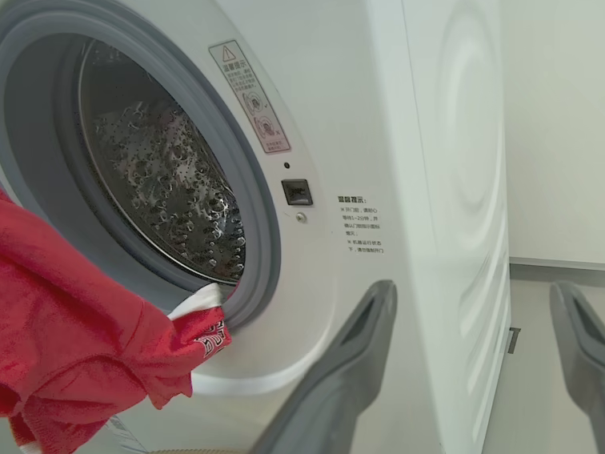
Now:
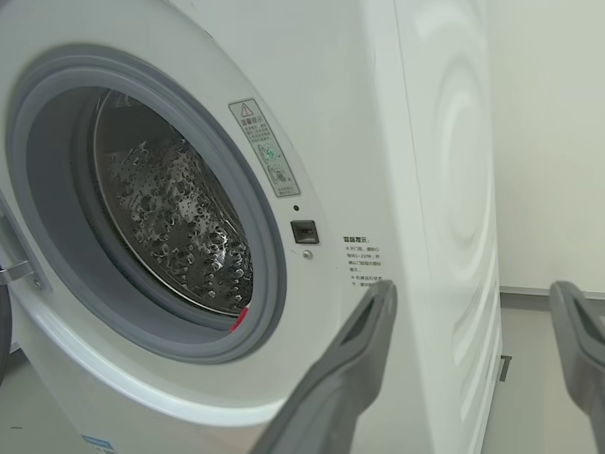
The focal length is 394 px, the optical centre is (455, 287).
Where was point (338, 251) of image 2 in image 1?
[332, 212]
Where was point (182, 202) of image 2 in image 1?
[180, 167]
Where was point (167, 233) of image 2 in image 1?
[165, 199]
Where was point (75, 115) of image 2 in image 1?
[57, 70]
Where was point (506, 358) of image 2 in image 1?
[514, 330]
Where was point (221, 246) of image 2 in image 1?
[221, 213]
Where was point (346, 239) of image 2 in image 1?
[340, 199]
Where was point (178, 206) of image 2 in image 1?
[176, 171]
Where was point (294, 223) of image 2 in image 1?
[286, 183]
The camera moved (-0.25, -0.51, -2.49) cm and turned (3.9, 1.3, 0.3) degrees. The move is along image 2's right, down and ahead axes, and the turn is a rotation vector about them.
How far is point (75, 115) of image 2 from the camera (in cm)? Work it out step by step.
In image 1: (57, 70)
Lens distortion: too large to triangulate
Depth by eye ≈ 39.0 cm
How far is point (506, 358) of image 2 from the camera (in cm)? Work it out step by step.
In image 1: (514, 330)
Lens distortion: small
With the camera's turn undone = (514, 330) rotated by (-3.9, -1.3, -0.3) degrees = (506, 357)
Parallax in y = 357 - 358 = -1 px, too small to triangulate
Depth by eye ≈ 88.7 cm
